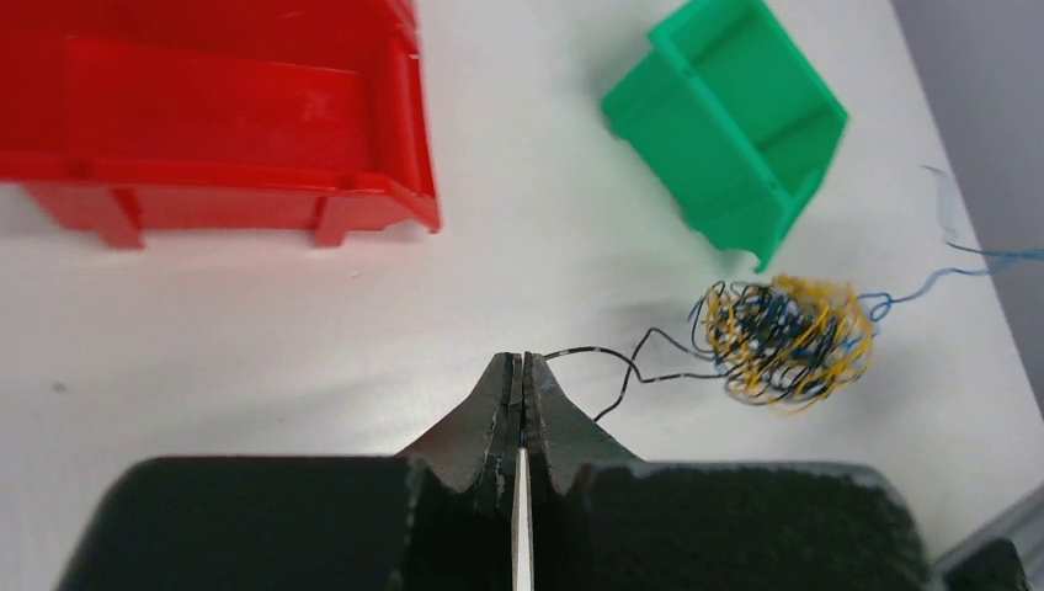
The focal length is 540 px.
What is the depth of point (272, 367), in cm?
26.4
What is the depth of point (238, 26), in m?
0.266
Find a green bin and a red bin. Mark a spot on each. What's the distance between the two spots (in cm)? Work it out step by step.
Green bin: pixel (741, 148), depth ≈ 33.3 cm
Red bin: pixel (204, 113), depth ≈ 27.4 cm
Offset across the image ≈ 30.1 cm
Depth offset = 33.3 − 27.4 = 5.9 cm
Distance = √(offset across the image² + depth offset²) = √(30.1² + 5.9²) = 30.7 cm
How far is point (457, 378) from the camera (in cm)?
30.3
